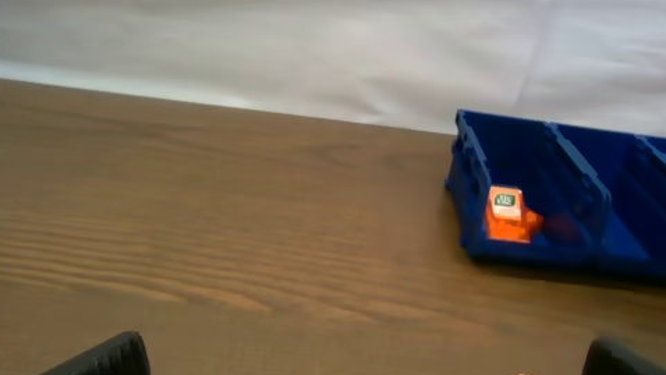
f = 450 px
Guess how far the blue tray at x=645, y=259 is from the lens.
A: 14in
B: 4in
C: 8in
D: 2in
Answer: A
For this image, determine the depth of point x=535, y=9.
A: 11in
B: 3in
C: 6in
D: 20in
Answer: D
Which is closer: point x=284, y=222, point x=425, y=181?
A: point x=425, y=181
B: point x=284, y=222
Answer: B
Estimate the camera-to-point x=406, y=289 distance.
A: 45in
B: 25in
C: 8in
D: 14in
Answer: D
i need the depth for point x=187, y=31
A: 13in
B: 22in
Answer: B
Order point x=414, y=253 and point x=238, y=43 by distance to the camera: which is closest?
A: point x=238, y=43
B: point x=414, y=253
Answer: B
